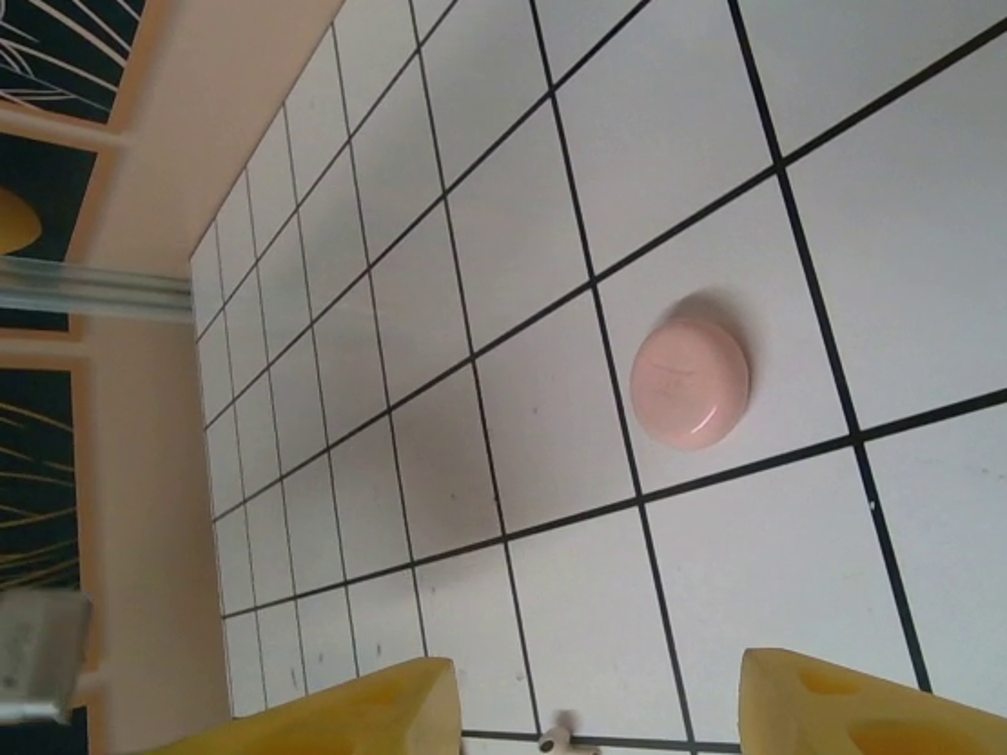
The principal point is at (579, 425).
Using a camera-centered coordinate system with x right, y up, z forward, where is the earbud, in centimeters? (-0.6, -15.2, 33.5)
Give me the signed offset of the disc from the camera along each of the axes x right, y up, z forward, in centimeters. (3.9, 1.5, 26.0)
